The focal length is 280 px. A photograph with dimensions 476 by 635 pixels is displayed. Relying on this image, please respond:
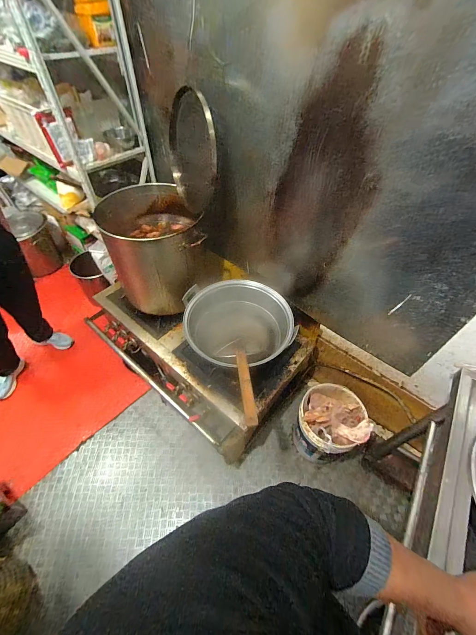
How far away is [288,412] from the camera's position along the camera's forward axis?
5.152ft

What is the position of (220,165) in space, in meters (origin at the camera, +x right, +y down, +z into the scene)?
(-0.078, -0.690, 1.255)

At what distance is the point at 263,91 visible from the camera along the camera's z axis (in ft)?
3.165

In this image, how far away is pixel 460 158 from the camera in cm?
71.3

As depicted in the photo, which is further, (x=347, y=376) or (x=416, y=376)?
(x=347, y=376)

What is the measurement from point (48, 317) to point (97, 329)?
0.557 m

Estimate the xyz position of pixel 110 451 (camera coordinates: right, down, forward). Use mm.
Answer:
(-674, 705, 1461)

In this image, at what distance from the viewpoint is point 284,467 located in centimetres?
138.1

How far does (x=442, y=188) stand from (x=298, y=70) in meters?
0.562

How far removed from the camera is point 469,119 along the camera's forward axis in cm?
65.9

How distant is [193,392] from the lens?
4.450 ft

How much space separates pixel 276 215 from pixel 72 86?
3.461ft

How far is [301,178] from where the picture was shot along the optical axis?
3.374 ft

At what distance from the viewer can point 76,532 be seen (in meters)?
1.245

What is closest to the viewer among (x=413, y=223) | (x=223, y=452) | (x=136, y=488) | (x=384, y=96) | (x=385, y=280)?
(x=384, y=96)

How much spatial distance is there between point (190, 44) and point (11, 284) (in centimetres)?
138.6

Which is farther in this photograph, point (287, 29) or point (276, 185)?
point (276, 185)

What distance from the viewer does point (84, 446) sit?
1475 millimetres

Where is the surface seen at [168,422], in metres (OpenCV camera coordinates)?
(-0.391, 0.589, 1.559)

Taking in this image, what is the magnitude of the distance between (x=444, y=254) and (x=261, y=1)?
933 millimetres

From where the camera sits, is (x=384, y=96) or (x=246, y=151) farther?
(x=246, y=151)

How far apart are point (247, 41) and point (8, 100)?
4.329 ft

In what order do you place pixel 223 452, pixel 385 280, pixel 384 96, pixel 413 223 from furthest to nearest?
pixel 223 452 > pixel 385 280 > pixel 413 223 > pixel 384 96
